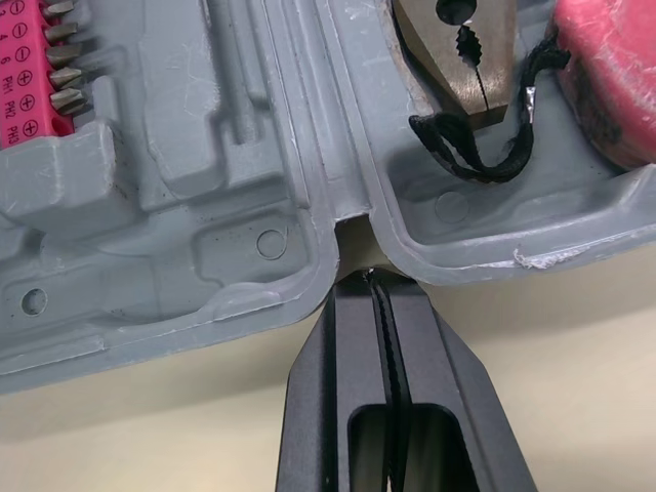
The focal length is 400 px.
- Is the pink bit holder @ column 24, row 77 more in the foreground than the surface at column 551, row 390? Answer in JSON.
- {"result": false}
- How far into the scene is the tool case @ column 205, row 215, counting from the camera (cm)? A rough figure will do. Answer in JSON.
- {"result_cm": 12}
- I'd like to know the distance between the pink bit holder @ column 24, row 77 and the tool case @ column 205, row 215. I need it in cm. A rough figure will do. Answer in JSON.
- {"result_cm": 7}
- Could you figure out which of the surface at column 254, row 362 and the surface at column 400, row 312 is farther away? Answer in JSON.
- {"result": "surface at column 254, row 362"}
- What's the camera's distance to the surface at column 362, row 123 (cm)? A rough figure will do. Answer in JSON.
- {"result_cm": 9}
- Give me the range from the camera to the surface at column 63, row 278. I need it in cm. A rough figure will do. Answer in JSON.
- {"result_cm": 12}
